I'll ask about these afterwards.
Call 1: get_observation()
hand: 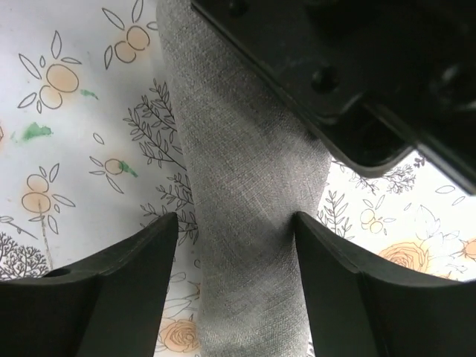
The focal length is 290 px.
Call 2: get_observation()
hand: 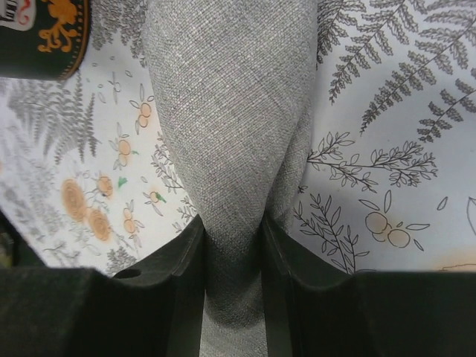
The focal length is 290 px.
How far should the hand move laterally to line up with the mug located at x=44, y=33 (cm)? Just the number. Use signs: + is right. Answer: -12.2
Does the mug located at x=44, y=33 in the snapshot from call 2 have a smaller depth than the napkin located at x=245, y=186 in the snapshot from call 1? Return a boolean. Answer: False
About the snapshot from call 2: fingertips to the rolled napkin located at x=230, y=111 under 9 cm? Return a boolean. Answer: True
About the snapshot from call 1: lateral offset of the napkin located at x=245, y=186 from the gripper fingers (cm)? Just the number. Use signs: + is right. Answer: 0.5
